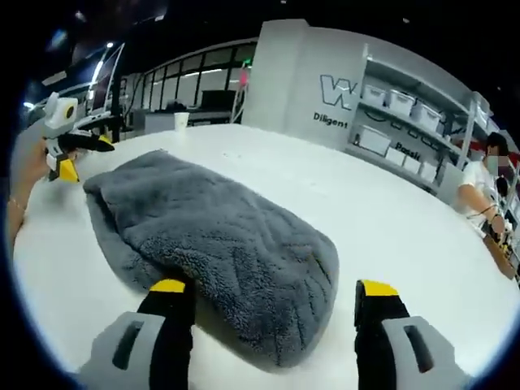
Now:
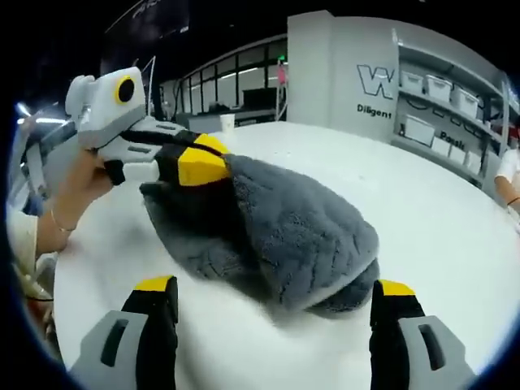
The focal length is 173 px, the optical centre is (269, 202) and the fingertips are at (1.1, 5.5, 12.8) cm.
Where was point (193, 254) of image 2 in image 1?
[128, 265]
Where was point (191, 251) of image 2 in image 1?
[125, 261]
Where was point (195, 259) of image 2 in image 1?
[130, 270]
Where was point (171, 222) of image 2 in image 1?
[109, 227]
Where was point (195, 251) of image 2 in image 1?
[129, 262]
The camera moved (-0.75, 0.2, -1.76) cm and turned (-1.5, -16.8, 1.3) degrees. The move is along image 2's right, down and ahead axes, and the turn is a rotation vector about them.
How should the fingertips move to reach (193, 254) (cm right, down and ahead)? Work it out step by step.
Match in image 1: (128, 265)
Lens distortion: too large to triangulate
Estimated depth ≈ 15.5 cm
Right of the camera ≈ -7.6 cm
Down from the camera ≈ 5.2 cm
Offset = (right, down, depth) - fingertips = (-7.6, 5.2, 15.5) - (1.1, 5.5, 12.8) = (-8.7, -0.3, 2.7) cm
Is that point where the fingertips would close? no
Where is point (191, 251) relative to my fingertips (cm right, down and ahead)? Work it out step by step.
Match in image 1: (125, 261)
Lens distortion: too large to triangulate
Estimated depth ≈ 15.7 cm
Right of the camera ≈ -7.9 cm
Down from the camera ≈ 5.0 cm
Offset = (right, down, depth) - fingertips = (-7.9, 5.0, 15.7) - (1.1, 5.5, 12.8) = (-9.0, -0.5, 2.9) cm
Is that point where the fingertips would close? no
